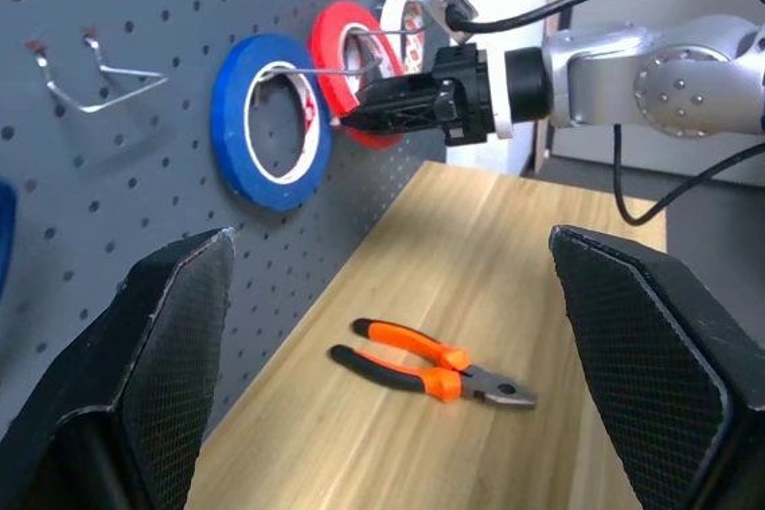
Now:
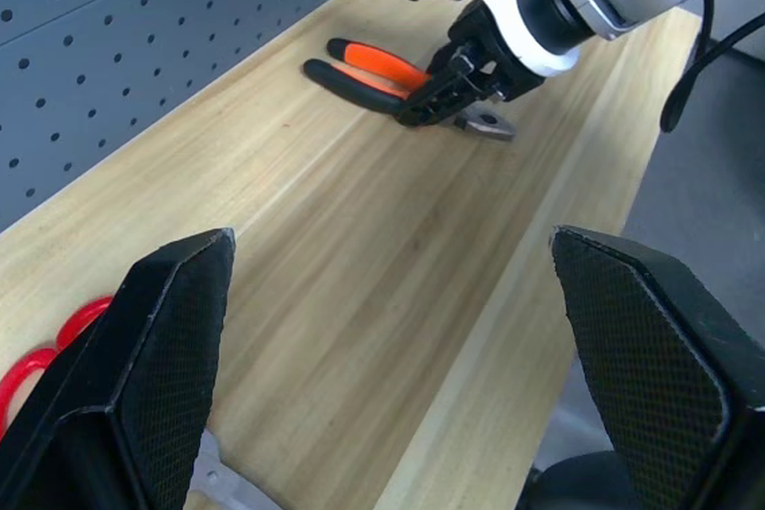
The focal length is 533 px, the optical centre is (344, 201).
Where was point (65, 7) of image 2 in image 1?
hidden
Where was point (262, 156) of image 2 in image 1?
[305, 458]
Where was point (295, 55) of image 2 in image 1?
[315, 342]
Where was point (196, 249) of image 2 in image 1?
on the gripper
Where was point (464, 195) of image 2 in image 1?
[502, 455]
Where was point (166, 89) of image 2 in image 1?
hidden
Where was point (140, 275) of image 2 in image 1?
on the gripper
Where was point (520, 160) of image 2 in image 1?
[545, 400]
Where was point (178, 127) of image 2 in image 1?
[222, 444]
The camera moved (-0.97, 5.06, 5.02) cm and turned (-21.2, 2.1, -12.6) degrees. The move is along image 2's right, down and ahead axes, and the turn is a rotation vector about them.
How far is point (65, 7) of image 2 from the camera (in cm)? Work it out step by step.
Match in image 1: hidden, so can't triangulate
Depth by eye ≈ 25.3 cm
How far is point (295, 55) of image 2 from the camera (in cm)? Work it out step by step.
Match in image 1: (315, 342)
Lens distortion: small
Without the rotation = (315, 342) rotated by (21.2, -2.1, 12.6) degrees = (288, 131)
Parallax in y = 131 - 55 = 76 px
Pixels from centre = 131 - 201 = -70 px
Depth = (focal length · move down - pixels from centre · move ahead) / parallax = (533 · 5.06 - (-70) · 5.02) / 76 = (2696.98 - (-351.4)) / 76 = 3048.38 / 76 = 40.1 cm
